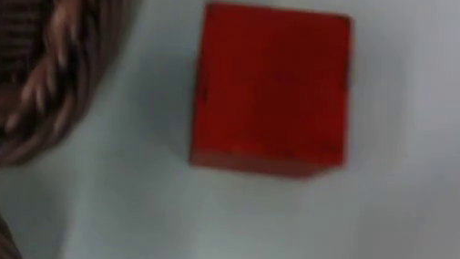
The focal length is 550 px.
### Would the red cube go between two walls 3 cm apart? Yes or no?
no

